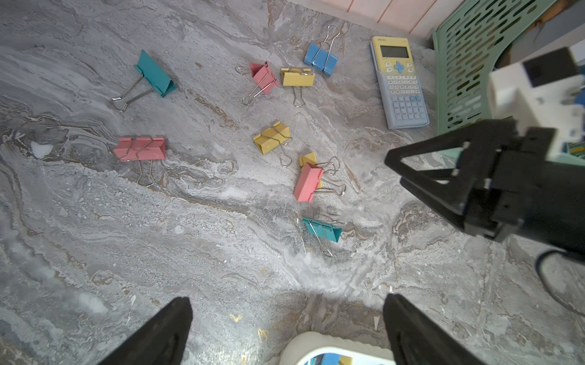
excess range of the surface at x=338, y=28 relative to the pink clip at x=307, y=183 - 0.086m
the pink clip at x=307, y=183 / the yellow clip at x=308, y=158 distance - 0.040m
the yellow clip at x=308, y=158 camera distance - 0.300m
the loose binder clips at x=272, y=142 camera distance - 0.291m
the surface at x=132, y=264-the surface at x=239, y=55 closer to camera - The surface at x=132, y=264
the surface at x=276, y=138–the loose binder clips at x=272, y=142 distance - 0.008m
depth at the surface at x=276, y=138 - 0.288m
the surface at x=338, y=28 to the surface at x=253, y=157 straight line - 0.277m
